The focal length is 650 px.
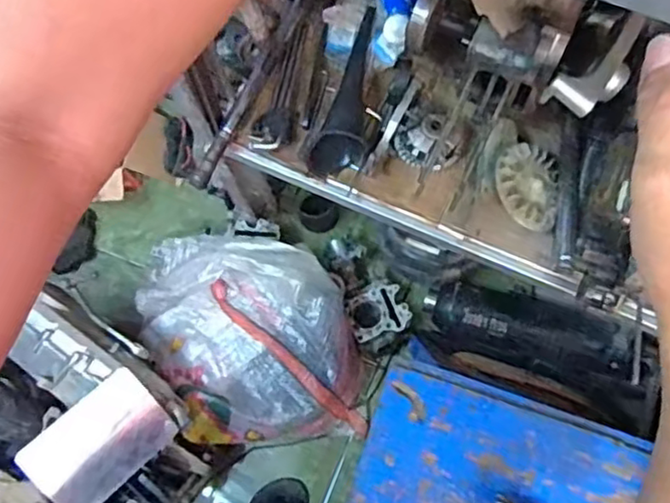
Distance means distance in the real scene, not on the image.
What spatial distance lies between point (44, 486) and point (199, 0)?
93.8 centimetres

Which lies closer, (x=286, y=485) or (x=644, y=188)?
(x=644, y=188)

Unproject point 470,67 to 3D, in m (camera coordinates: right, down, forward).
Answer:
(0.176, -0.240, 0.845)

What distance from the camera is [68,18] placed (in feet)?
0.679

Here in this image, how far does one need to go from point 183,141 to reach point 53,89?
4.125 ft

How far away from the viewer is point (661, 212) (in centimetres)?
24.8

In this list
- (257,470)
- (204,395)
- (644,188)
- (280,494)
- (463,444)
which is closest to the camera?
(644,188)

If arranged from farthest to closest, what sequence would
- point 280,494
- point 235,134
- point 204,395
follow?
1. point 280,494
2. point 204,395
3. point 235,134

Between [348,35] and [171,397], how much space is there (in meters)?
0.640

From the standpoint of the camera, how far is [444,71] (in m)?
0.990

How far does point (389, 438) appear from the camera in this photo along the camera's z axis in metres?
0.870

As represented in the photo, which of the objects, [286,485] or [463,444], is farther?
[286,485]

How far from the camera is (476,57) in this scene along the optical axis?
830 mm

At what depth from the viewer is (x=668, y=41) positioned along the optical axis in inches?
10.22

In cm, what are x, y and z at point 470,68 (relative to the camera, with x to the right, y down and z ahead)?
(17.6, -23.9, 84.5)

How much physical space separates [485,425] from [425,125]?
425 mm

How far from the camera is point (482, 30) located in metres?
0.818

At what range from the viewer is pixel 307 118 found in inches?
37.79

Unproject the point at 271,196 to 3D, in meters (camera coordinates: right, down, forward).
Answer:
(-0.139, -0.120, 1.417)

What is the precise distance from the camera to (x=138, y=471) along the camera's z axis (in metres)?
1.032

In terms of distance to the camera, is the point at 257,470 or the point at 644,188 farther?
the point at 257,470

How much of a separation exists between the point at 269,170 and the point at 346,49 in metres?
0.211

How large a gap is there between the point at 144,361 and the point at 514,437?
23.78 inches
